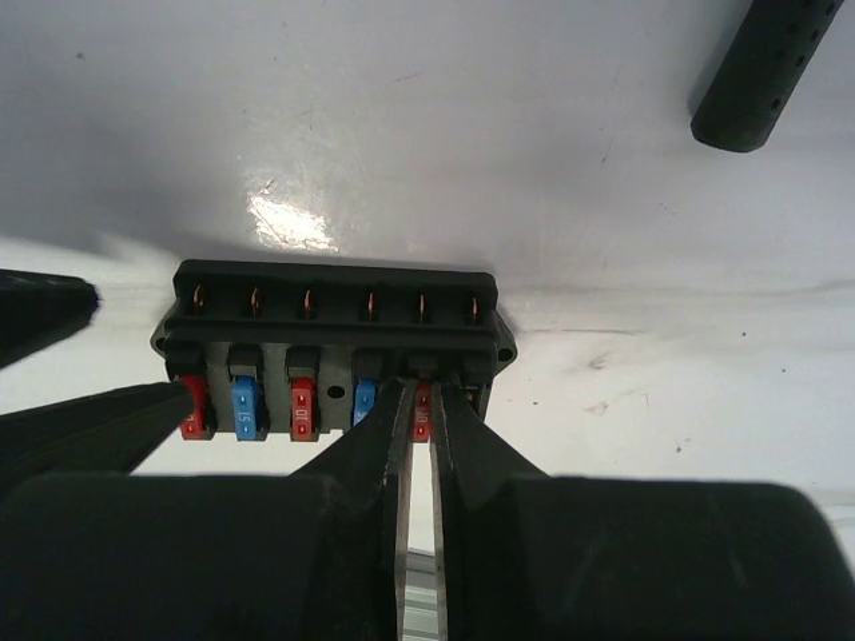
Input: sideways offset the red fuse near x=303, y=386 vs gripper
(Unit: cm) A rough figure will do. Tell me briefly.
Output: Approximately 3 centimetres left.
